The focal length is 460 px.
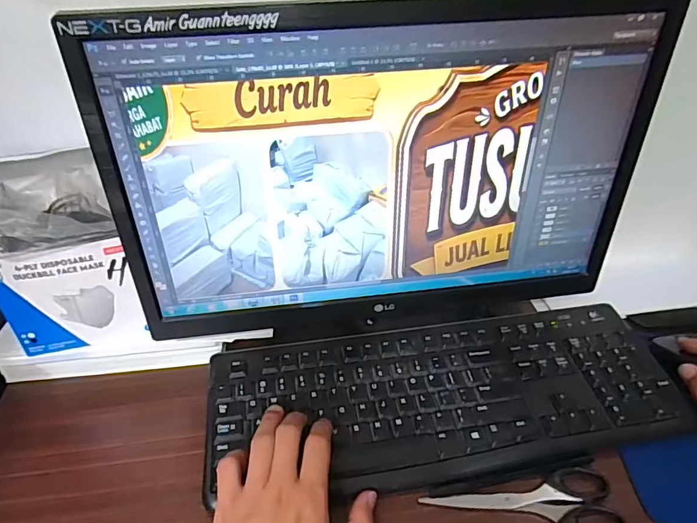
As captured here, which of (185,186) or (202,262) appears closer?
(185,186)

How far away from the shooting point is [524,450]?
1.328 ft

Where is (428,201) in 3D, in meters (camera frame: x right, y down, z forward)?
(0.067, -0.051, 0.391)

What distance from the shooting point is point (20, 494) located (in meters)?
0.39

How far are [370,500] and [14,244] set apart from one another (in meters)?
0.36

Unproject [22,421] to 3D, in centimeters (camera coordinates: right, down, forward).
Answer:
(-32.2, 15.7, 44.5)

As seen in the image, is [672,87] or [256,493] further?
[672,87]

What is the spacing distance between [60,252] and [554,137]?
0.42m

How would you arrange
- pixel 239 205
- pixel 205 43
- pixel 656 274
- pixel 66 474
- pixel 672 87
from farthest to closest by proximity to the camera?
1. pixel 656 274
2. pixel 672 87
3. pixel 66 474
4. pixel 239 205
5. pixel 205 43

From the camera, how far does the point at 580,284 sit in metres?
0.47

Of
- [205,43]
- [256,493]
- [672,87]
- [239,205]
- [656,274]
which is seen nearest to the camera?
[205,43]

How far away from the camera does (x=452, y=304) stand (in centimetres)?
54.4

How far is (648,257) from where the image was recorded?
0.71 m

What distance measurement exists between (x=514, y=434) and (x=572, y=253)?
0.18 m

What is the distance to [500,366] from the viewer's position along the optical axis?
459 mm

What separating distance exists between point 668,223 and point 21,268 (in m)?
0.80

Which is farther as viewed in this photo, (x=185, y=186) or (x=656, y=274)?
(x=656, y=274)

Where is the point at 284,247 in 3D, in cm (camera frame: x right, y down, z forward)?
(-5.6, -1.3, 39.3)

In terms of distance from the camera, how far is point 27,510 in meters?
0.38

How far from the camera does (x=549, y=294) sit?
1.646 feet

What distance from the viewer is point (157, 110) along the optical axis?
12.45 inches

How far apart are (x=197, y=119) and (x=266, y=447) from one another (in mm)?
248

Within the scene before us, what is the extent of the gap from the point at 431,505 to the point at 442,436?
5.5 centimetres
